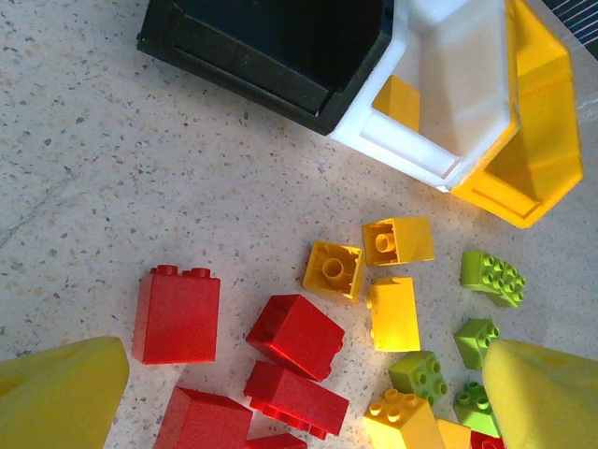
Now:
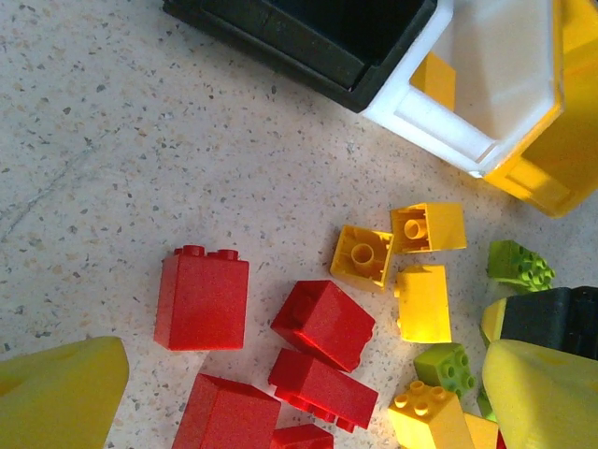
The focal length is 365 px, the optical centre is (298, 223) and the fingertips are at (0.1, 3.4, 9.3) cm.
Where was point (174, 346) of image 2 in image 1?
[149, 361]
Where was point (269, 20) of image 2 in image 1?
[237, 54]
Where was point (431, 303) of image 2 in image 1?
[400, 313]
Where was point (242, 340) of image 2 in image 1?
[214, 354]
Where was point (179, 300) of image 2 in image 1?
[154, 317]
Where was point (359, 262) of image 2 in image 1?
[330, 276]
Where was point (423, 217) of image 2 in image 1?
[391, 231]
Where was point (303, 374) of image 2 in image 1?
[274, 385]
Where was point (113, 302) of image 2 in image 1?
[92, 320]
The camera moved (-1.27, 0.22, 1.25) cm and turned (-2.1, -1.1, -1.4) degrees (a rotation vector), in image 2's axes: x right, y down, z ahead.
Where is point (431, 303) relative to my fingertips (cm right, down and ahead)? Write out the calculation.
Same point in image 1: (400, 313)
Lens distortion: small
Corrected for the turn = (400, 313) rotated by (2.1, 1.1, 1.4) degrees = (405, 302)
Disparity in x = 405 - 431 = -26 px
Pixels from centre = 405 - 298 = 107 px
Depth = (focal length · move right - pixels from centre · move ahead) / disparity = (365 · (-1.27) - 107 · 1.25) / (-26) = (-463.55 - 133.75) / (-26) = -597.3 / (-26) = 23.0 cm
Right of the camera = (x - centre x) · depth / focal length = (431 - 298) · 23.0 / 365 = 8.4 cm
Down from the camera = (y - centre y) · depth / focal length = (303 - 223) · 23.0 / 365 = 5.0 cm
From the fingertips = (right, down, depth) - fingertips = (8.4, 5.0, 23.0) - (0.1, 3.4, 9.3) = (8.3, 1.6, 13.7) cm
If I closed now, would that point be between the fingertips? no
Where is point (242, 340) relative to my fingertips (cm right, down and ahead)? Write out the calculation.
Same point in image 1: (214, 354)
Lens distortion: small
Corrected for the turn = (214, 354) rotated by (2.1, 1.1, 1.4) degrees = (219, 337)
Disparity in x = 219 - 242 = -23 px
Pixels from centre = 219 - 298 = -79 px
Depth = (focal length · move right - pixels from centre · move ahead) / disparity = (365 · (-1.27) - (-79) · 1.25) / (-23) = (-463.55 - (-98.75)) / (-23) = -364.8 / (-23) = 15.9 cm
Right of the camera = (x - centre x) · depth / focal length = (242 - 298) · 15.9 / 365 = -2.4 cm
Down from the camera = (y - centre y) · depth / focal length = (340 - 223) · 15.9 / 365 = 5.1 cm
From the fingertips = (right, down, depth) - fingertips = (-2.4, 5.1, 15.9) - (0.1, 3.4, 9.3) = (-2.5, 1.7, 6.6) cm
If I closed now, would that point be between the fingertips? no
